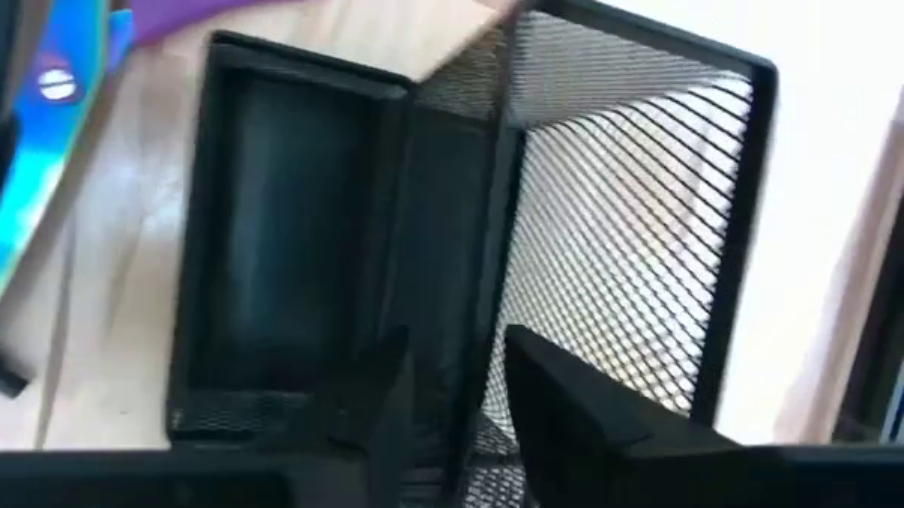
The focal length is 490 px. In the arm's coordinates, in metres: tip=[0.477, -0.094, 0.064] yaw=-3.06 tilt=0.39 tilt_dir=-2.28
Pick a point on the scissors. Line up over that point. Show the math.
Scissors: at (23, 197)
Going straight down, the gripper lands at: (395, 304)
Gap right in the image ≈ -0.105 m
Gap up in the image ≈ 0.036 m
Image right, in the arm's axes = (cos(yaw), sin(yaw)) = (cos(-3.06), sin(-3.06)) = (-0.997, -0.082)
Image up, in the arm's axes = (-sin(yaw), cos(yaw)) = (0.082, -0.997)
Move = gap right · image right + gap up · image up = -0.105 · (-0.997, -0.082) + 0.036 · (0.082, -0.997) = (0.108, -0.027) m
Target = tip + move = (0.477, -0.094) + (0.108, -0.027) = (0.585, -0.121) m
Length of the move = √(0.108² + (-0.027)²) = 0.111 m
Lined up before moving (within 0.02 m)? 0.111 ≥ 0.02, so no
